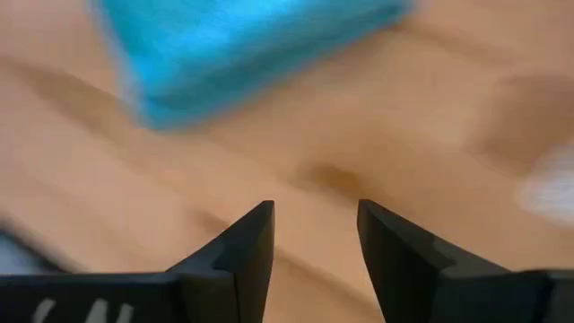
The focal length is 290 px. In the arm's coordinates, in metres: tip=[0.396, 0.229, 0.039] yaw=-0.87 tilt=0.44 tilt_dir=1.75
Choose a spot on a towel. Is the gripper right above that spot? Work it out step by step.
Towel: pixel (242, 54)
Spot straight below the gripper: (343, 187)
Gap right in the image ≈ -0.056 m
Gap up in the image ≈ 0.068 m
Image right, in the arm's axes = (cos(yaw), sin(yaw)) = (cos(-0.87), sin(-0.87)) = (0.645, -0.764)
Image up, in the arm's axes = (-sin(yaw), cos(yaw)) = (0.764, 0.645)
Move = gap right × image right + gap up × image up = -0.056 × (0.645, -0.764) + 0.068 × (0.764, 0.645) = (0.016, 0.087) m
New position = tip + move = (0.396, 0.229) + (0.016, 0.087) = (0.412, 0.316) m
Length of the move = √(0.016² + 0.087²) = 0.088 m
Lined up (within 0.02 m)? 0.088 ≥ 0.02, so no
